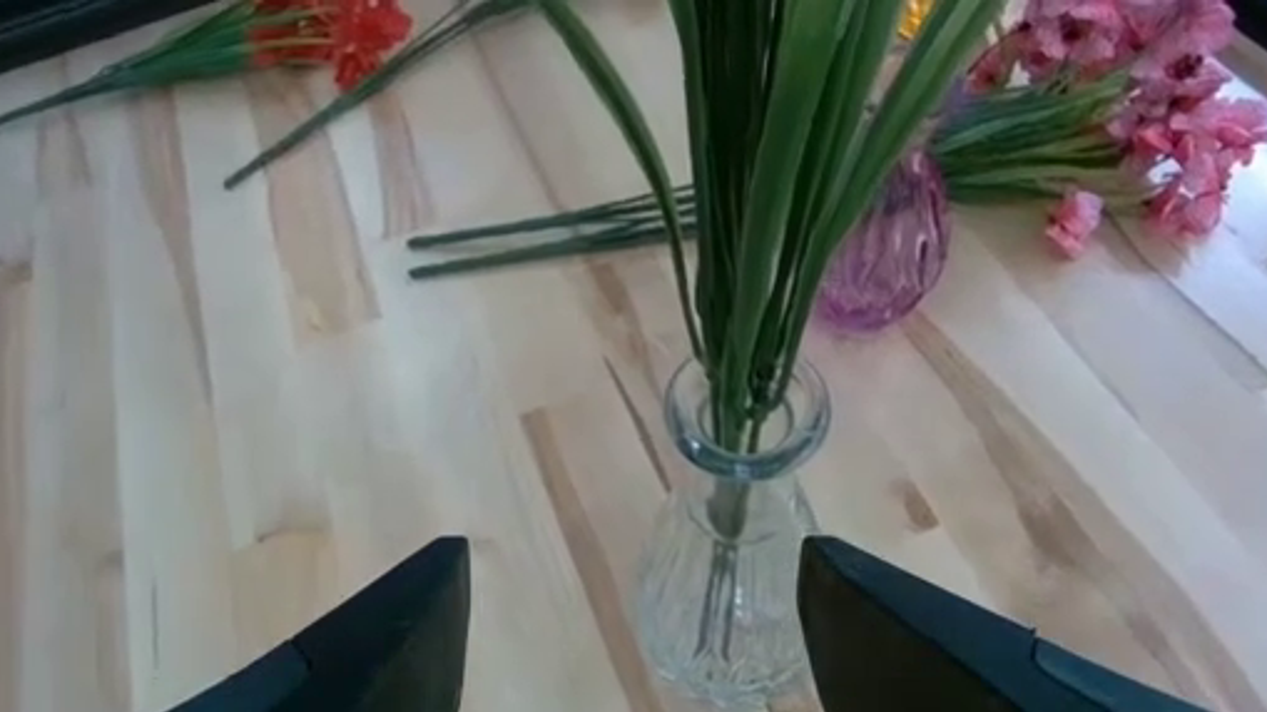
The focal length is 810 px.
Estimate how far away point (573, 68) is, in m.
0.466
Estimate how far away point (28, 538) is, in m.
0.356
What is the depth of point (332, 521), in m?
0.338
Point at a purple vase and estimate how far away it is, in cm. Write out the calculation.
Location: (884, 272)
Endpoints: (840, 335), (942, 185)
Size in pixels = sqrt((942 - 840)^2 + (335 - 185)^2) = 181 px
Actual size ≈ 7.2 cm
Distance from the camera = focal length * actual size / size in pixels = 810 * 7.2 / 181 = 32.2 cm
